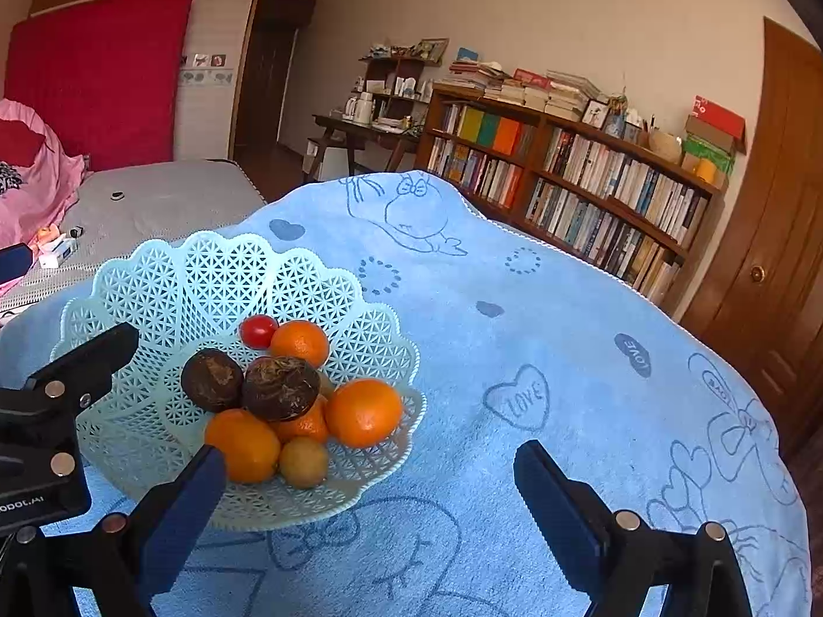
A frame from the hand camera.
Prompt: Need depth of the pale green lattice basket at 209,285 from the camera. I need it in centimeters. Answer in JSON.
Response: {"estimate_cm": 25.0}

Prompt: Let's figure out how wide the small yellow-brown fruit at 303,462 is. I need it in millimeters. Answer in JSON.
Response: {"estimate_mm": 24}

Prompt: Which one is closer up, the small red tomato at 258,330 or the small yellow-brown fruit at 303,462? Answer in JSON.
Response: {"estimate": "small yellow-brown fruit"}

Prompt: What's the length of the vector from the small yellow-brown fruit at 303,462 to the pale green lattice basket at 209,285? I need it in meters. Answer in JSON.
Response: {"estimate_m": 0.158}

